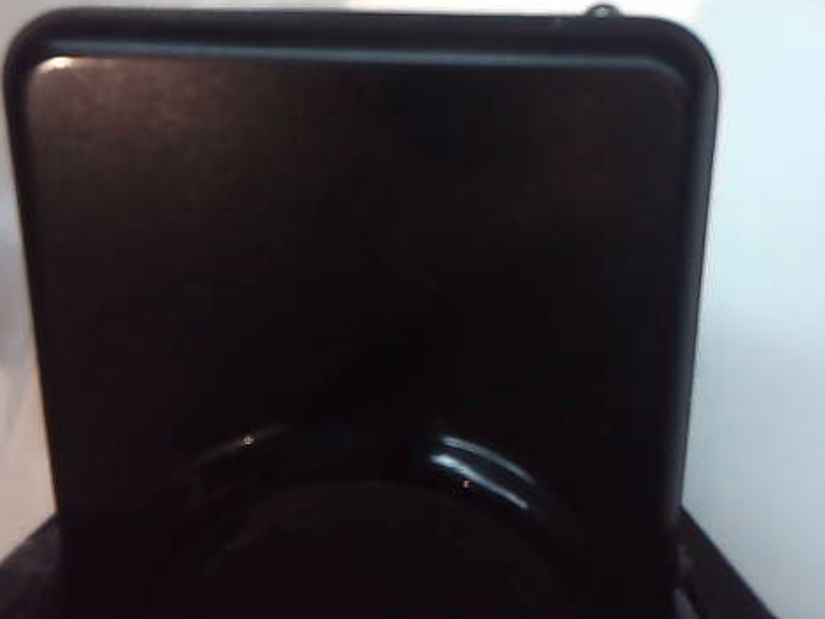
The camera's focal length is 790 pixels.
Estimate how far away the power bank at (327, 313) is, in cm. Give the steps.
True size ≈ 6.5 cm
Edges: (34, 313), (696, 313)
Apparent size = 696 - 34 = 662 px
Depth = focal length * true size / apparent size = 790 * 6.5 / 662 = 7.8 cm
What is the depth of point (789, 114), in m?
0.148
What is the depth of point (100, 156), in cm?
7.6
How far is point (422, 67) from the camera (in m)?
0.073
